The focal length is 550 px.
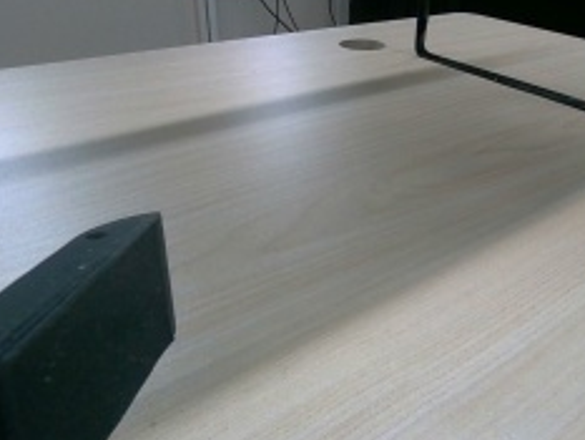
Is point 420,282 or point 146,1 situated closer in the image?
point 420,282

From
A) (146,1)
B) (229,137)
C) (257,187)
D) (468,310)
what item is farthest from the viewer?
(146,1)

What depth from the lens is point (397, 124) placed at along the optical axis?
0.37 metres

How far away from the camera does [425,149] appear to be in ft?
1.09

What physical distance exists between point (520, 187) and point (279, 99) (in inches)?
7.90

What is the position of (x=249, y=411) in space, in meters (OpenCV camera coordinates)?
(-0.012, 0.057, 0.172)

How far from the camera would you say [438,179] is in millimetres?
295

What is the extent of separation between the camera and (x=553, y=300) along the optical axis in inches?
8.05

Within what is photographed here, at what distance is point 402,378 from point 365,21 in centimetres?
152.1

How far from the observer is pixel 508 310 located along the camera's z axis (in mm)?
202

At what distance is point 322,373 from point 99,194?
166mm

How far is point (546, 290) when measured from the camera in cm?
21.0

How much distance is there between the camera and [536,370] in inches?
6.90

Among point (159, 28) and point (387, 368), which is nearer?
point (387, 368)

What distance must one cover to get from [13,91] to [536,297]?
0.40m

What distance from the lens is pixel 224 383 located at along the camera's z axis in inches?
7.20

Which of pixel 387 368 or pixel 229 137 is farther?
pixel 229 137

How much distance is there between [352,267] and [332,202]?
57 millimetres

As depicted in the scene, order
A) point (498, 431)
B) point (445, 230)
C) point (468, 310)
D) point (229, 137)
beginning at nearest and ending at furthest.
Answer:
point (498, 431) → point (468, 310) → point (445, 230) → point (229, 137)

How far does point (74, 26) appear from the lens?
1.55 metres

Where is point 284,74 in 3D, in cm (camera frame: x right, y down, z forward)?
(-0.5, -12.6, 47.4)

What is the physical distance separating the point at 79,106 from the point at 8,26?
4.215ft

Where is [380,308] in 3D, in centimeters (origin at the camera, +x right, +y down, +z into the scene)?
(3.4, 3.3, 20.8)
